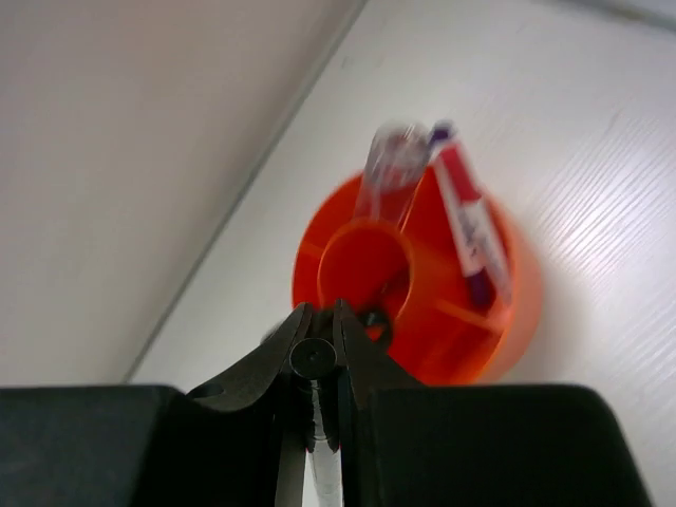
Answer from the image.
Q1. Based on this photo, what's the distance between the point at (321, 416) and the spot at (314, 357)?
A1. 0.9 inches

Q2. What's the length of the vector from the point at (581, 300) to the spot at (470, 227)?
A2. 4.4 inches

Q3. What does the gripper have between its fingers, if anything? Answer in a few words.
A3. a slim black and white pen-like object

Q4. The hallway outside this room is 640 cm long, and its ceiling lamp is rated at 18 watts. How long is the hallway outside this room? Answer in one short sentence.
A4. The hallway is 640 cm long.

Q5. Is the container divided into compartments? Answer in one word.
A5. Yes

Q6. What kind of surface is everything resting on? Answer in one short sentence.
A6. Everything is resting on a smooth, pale, slightly shiny surface.

